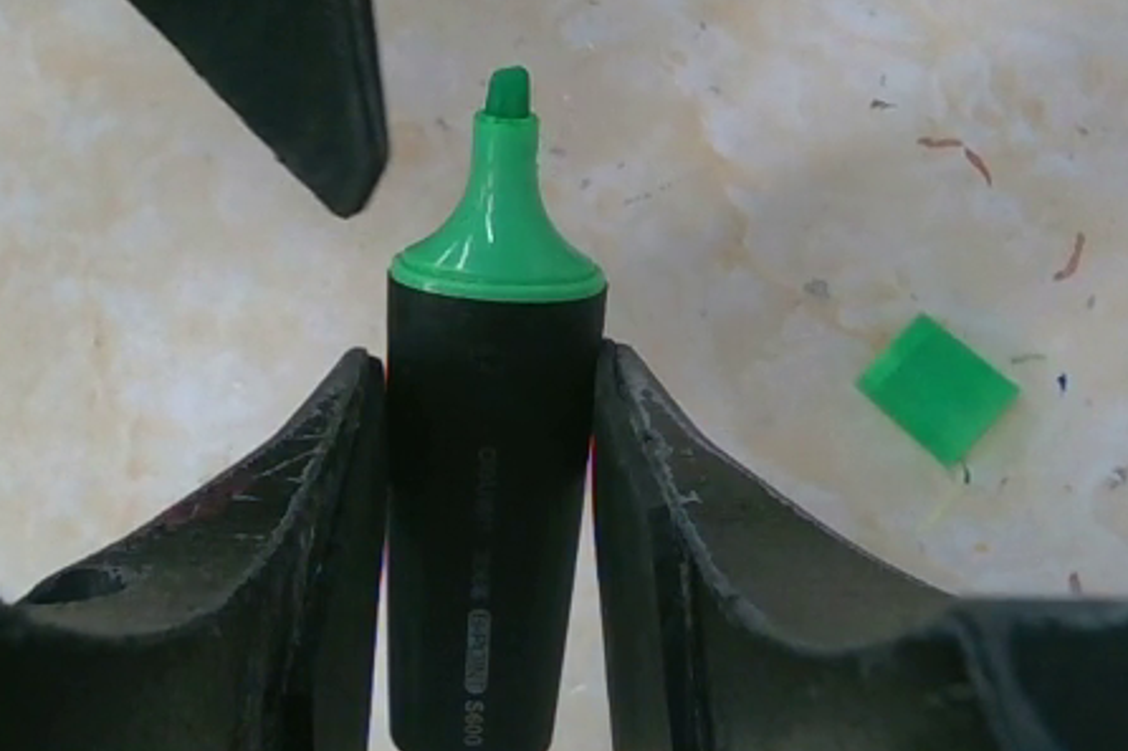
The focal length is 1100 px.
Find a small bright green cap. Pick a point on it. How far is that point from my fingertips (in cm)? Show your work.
Where the fingertips would meet: at (497, 376), depth: about 14.9 cm
Small bright green cap: at (931, 383), depth: about 26.9 cm
Ahead = object depth - fingertip depth = 26.9 - 14.9 = 12.0 cm
Right of the fingertips: about 10.4 cm
Down from the fingertips: about 1.8 cm
Total distance = sqrt(ahead^2 + right^2 + down^2) = sqrt(12.0^2 + 10.4^2 + 1.8^2) = 16.0 cm
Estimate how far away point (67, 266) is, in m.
0.355
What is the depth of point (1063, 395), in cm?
27.3
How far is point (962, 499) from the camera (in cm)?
27.1
